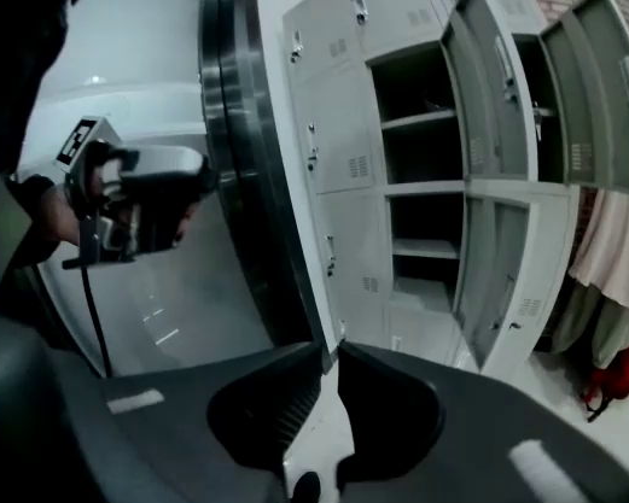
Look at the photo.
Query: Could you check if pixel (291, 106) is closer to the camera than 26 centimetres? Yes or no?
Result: No.
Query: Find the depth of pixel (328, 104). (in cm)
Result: 54.5 centimetres.
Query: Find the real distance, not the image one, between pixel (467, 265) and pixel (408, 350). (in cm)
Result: 50.2 centimetres.
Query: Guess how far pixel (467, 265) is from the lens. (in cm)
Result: 45.7 centimetres.
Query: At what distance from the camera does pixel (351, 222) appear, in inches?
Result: 26.9 inches.
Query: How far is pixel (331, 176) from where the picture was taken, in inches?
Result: 26.0 inches.
